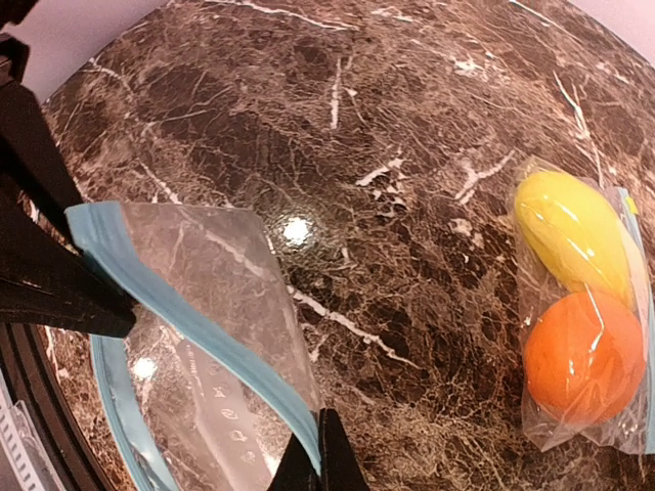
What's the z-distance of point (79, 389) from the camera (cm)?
Roughly 22.6 cm

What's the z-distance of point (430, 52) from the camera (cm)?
Roughly 28.1 cm

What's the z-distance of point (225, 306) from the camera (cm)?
Roughly 23.1 cm

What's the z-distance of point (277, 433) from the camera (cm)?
Roughly 20.1 cm

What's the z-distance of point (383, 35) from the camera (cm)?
Roughly 29.5 cm

